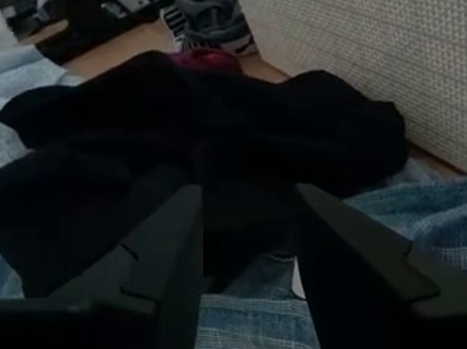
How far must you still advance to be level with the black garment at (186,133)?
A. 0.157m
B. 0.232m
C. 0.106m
C.
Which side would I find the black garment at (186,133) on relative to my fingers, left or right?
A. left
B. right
A.
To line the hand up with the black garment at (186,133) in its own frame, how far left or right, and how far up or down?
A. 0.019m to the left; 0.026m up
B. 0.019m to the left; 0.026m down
B.
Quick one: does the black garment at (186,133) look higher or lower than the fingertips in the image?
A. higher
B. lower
A.
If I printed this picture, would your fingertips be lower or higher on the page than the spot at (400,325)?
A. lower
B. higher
B.
